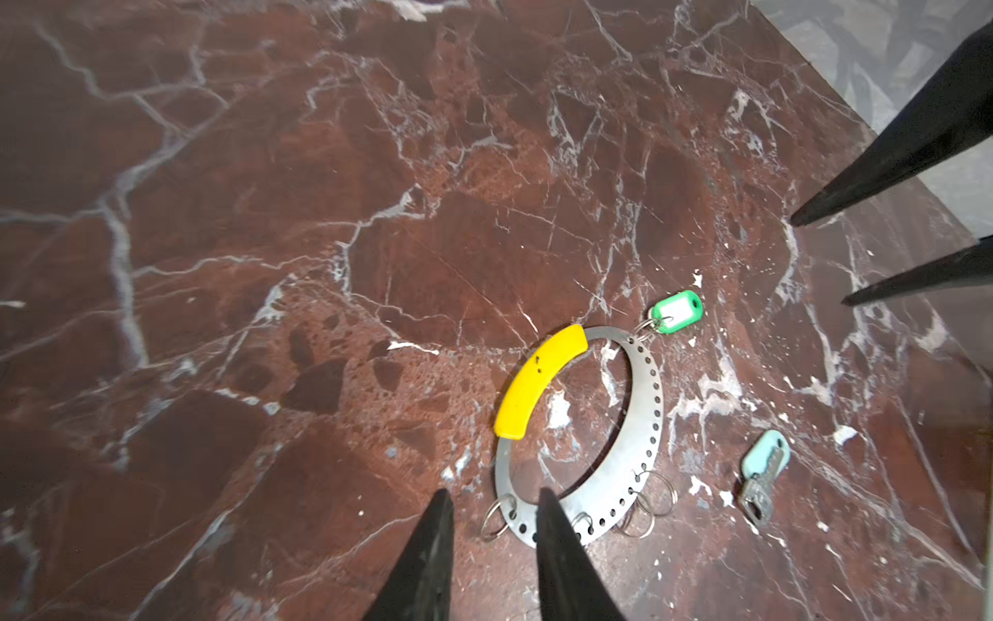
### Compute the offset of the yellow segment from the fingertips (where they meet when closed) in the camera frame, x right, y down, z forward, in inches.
(1.0, -0.5, 4.2)

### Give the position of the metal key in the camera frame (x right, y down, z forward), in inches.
(7.1, 4.1, 9.1)

